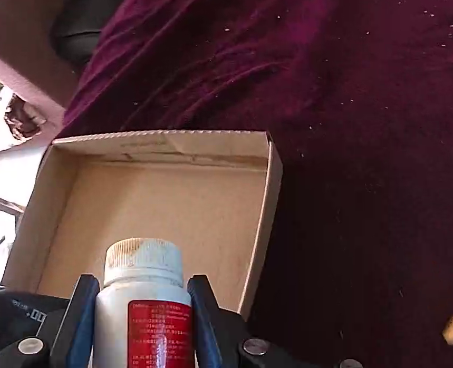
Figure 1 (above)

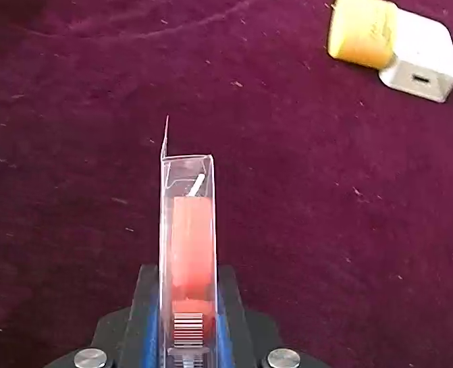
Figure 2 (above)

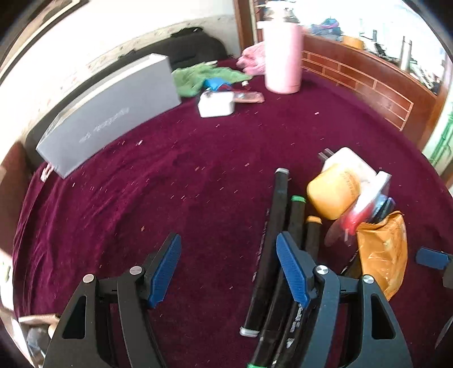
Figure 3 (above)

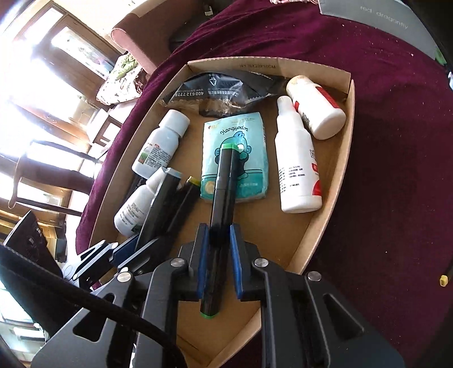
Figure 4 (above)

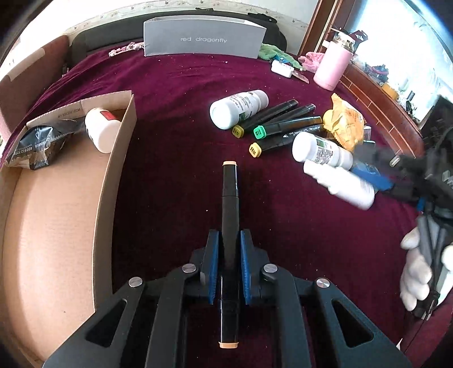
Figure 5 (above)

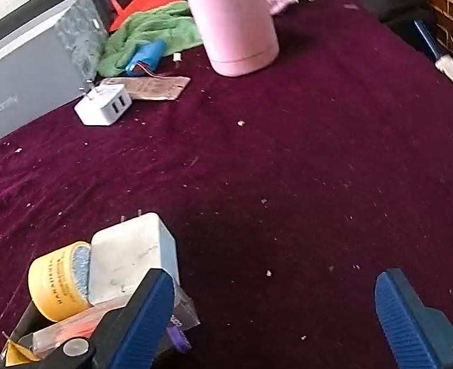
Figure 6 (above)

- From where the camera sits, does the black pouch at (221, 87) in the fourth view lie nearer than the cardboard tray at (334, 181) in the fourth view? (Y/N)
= N
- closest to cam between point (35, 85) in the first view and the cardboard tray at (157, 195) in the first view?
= cardboard tray at (157, 195) in the first view
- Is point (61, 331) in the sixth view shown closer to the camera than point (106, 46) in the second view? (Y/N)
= Y
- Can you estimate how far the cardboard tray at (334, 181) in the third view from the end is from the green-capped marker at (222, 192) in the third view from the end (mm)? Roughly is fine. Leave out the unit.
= 78
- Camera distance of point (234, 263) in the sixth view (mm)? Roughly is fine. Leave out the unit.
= 186
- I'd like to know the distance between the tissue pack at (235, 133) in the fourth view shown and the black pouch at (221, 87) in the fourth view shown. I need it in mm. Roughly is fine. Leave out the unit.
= 58
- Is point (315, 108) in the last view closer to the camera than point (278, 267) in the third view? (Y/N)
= N
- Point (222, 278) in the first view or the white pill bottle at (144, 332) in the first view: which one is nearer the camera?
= white pill bottle at (144, 332) in the first view
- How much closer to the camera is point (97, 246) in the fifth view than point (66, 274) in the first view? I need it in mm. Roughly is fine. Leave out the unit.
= 167
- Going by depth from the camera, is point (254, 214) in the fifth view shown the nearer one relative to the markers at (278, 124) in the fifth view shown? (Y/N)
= Y
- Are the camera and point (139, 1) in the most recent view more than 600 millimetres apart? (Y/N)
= Y
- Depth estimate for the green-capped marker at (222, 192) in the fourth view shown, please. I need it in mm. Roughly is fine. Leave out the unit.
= 123
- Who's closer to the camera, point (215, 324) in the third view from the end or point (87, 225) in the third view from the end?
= point (215, 324) in the third view from the end
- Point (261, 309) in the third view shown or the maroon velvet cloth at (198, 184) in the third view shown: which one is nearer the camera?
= point (261, 309) in the third view shown
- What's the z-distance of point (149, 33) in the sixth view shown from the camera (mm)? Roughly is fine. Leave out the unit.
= 429
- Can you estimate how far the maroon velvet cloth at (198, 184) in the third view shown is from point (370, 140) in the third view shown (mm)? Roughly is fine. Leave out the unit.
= 253
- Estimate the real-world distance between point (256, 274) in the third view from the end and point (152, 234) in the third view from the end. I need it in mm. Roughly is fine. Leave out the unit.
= 97
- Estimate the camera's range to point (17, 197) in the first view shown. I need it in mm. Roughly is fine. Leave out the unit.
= 1513
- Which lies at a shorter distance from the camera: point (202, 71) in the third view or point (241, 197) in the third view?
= point (241, 197) in the third view
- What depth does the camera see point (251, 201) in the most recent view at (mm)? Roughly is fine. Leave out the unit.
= 212
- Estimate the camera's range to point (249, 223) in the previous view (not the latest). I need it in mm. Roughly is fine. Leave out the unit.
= 137
